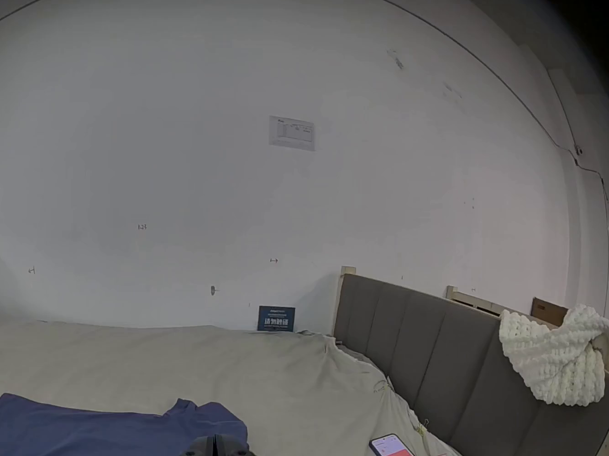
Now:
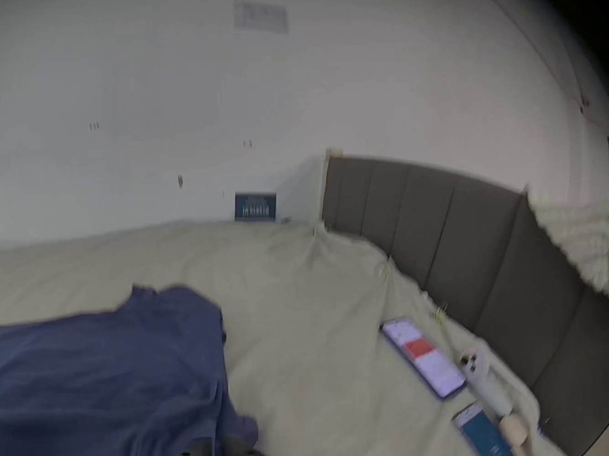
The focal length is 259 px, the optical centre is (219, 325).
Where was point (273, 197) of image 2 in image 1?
[292, 310]
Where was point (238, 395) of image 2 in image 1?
out of view
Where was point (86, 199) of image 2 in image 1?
[127, 292]
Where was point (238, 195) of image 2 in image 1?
[262, 308]
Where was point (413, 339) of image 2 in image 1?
[396, 452]
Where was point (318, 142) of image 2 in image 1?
[335, 260]
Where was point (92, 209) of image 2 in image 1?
[131, 302]
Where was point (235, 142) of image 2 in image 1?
[263, 258]
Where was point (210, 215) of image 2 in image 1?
[236, 323]
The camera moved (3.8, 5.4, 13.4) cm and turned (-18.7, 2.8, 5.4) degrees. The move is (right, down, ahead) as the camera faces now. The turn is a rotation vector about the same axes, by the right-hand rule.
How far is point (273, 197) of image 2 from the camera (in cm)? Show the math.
Same point in image 1: (292, 310)
Lens distortion: too large to triangulate
Depth by eye ~ 100.6 cm
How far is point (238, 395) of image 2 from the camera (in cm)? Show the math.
Same point in image 1: out of view, so can't triangulate
Depth by eye ~ 29.6 cm
